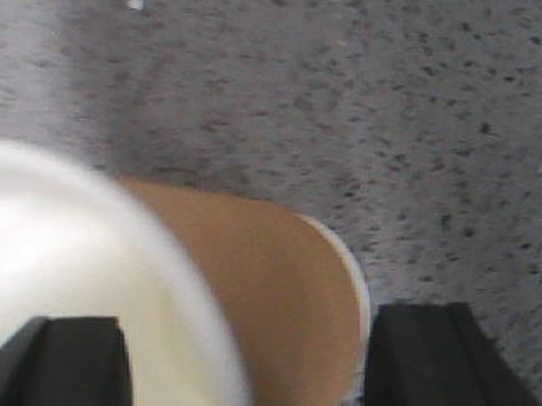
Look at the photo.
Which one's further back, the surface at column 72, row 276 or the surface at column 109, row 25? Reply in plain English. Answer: My answer is the surface at column 109, row 25.
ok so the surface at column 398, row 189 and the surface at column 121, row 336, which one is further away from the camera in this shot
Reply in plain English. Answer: the surface at column 398, row 189
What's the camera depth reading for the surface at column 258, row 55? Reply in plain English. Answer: Roughly 23.2 cm from the viewpoint.
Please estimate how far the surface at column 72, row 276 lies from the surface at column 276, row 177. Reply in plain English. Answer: It's about 8.1 cm.
